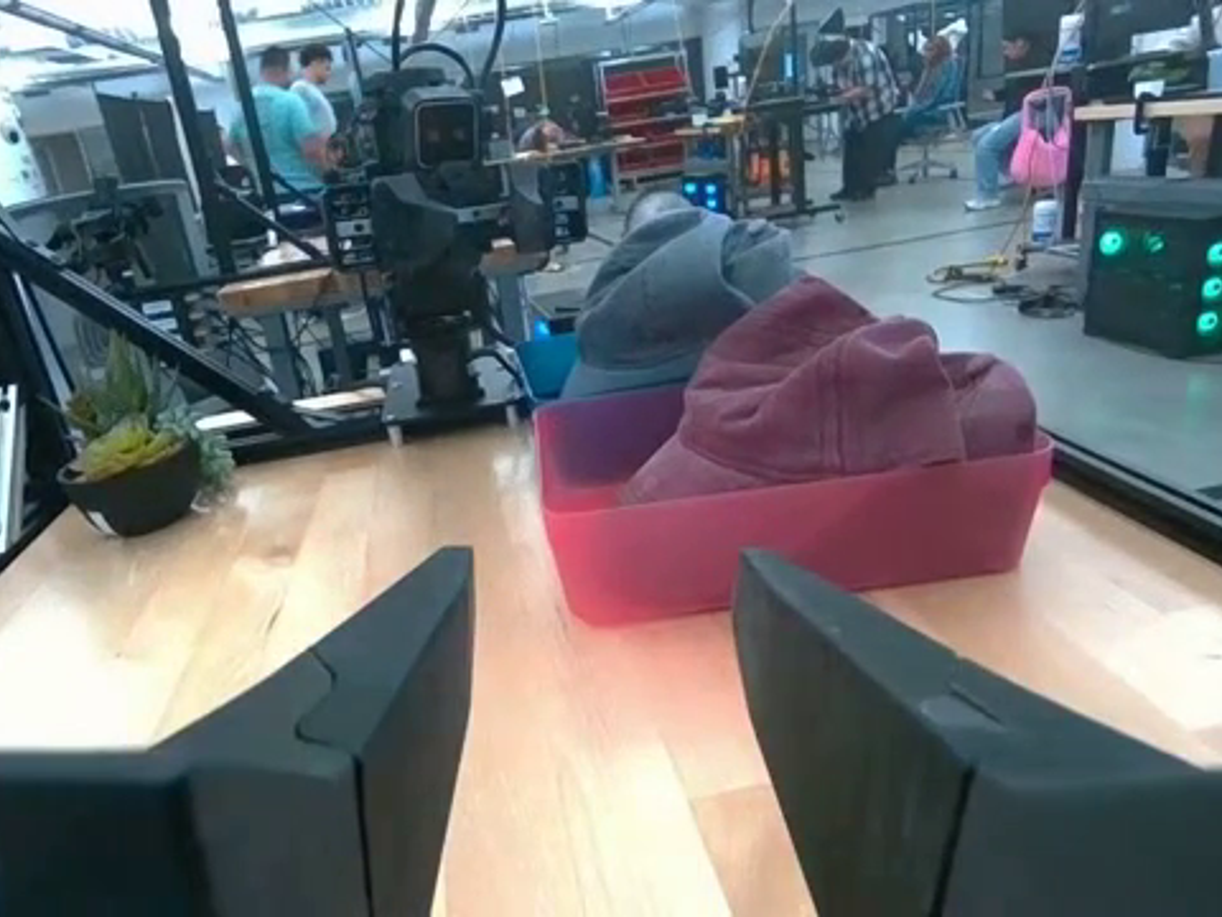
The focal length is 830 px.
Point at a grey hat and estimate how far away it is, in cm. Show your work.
Position in the image: (696, 266)
Edge pixels: (563, 396), (746, 222)
Span in pixels = √((746 − 563)² + (396 − 222)²) = 253 px
Actual span ≈ 17.2 cm
Depth = focal length × actual span ÷ span in pixels = 830 × 17.2 ÷ 253 = 56.4 cm
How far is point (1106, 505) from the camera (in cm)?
45.7
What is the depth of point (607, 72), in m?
4.180
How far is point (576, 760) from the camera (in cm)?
34.1
